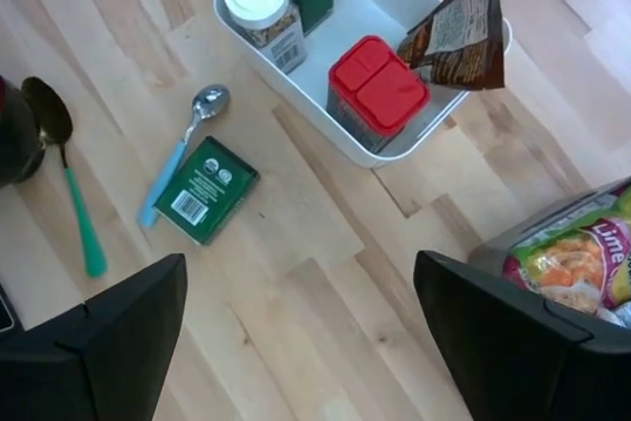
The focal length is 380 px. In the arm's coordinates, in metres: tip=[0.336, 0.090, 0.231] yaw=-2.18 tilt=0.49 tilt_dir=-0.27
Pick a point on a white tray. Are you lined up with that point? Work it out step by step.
White tray: pixel (382, 18)
Going straight down, the gripper lands at: (332, 257)
Gap right in the image ≈ 0.049 m
Gap up in the image ≈ 0.222 m
Image right, in the arm's axes = (cos(yaw), sin(yaw)) = (cos(-2.18), sin(-2.18)) = (-0.572, -0.820)
Image up, in the arm's axes = (-sin(yaw), cos(yaw)) = (0.820, -0.572)
Move = gap right × image right + gap up × image up = 0.049 × (-0.572, -0.820) + 0.222 × (0.820, -0.572) = (0.154, -0.167) m
New position = tip + move = (0.336, 0.090) + (0.154, -0.167) = (0.490, -0.077) m
Length of the move = √(0.154² + (-0.167)²) = 0.227 m
Lined up (within 0.02 m)? 0.227 ≥ 0.02, so no
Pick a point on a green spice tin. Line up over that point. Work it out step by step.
Green spice tin: pixel (212, 183)
Going straight down, the gripper lands at: (332, 257)
Gap right in the image ≈ -0.101 m
Gap up in the image ≈ 0.063 m
Image right, in the arm's axes = (cos(yaw), sin(yaw)) = (cos(-2.18), sin(-2.18)) = (-0.572, -0.820)
Image up, in the arm's axes = (-sin(yaw), cos(yaw)) = (0.820, -0.572)
Move = gap right × image right + gap up × image up = -0.101 × (-0.572, -0.820) + 0.063 × (0.820, -0.572) = (0.109, 0.047) m
New position = tip + move = (0.336, 0.090) + (0.109, 0.047) = (0.445, 0.137) m
Length of the move = √(0.109² + 0.047²) = 0.119 m
Lined up already (within 0.02 m)? 0.119 ≥ 0.02, so no
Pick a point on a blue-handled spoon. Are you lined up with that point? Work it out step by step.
Blue-handled spoon: pixel (212, 97)
Going straight down, the gripper lands at: (332, 257)
Gap right in the image ≈ -0.111 m
Gap up in the image ≈ 0.149 m
Image right, in the arm's axes = (cos(yaw), sin(yaw)) = (cos(-2.18), sin(-2.18)) = (-0.572, -0.820)
Image up, in the arm's axes = (-sin(yaw), cos(yaw)) = (0.820, -0.572)
Move = gap right × image right + gap up × image up = -0.111 × (-0.572, -0.820) + 0.149 × (0.820, -0.572) = (0.186, 0.006) m
New position = tip + move = (0.336, 0.090) + (0.186, 0.006) = (0.522, 0.096) m
Length of the move = √(0.186² + 0.006²) = 0.186 m
Lined up (within 0.02 m)? 0.186 ≥ 0.02, so no
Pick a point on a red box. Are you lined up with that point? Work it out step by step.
Red box: pixel (378, 94)
Going straight down, the gripper lands at: (332, 257)
Gap right in the image ≈ 0.035 m
Gap up in the image ≈ 0.114 m
Image right, in the arm's axes = (cos(yaw), sin(yaw)) = (cos(-2.18), sin(-2.18)) = (-0.572, -0.820)
Image up, in the arm's axes = (-sin(yaw), cos(yaw)) = (0.820, -0.572)
Move = gap right × image right + gap up × image up = 0.035 × (-0.572, -0.820) + 0.114 × (0.820, -0.572) = (0.073, -0.094) m
New position = tip + move = (0.336, 0.090) + (0.073, -0.094) = (0.409, -0.004) m
Length of the move = √(0.073² + (-0.094)²) = 0.119 m
Lined up (within 0.02 m)? 0.119 ≥ 0.02, so no
